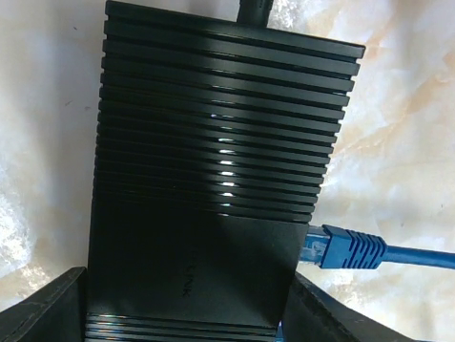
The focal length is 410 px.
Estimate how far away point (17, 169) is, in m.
0.14
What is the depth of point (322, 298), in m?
0.11
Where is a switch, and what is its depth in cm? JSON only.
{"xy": [219, 190], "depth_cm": 11.7}
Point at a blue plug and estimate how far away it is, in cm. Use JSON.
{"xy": [341, 248], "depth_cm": 13.7}
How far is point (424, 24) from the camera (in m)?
0.14
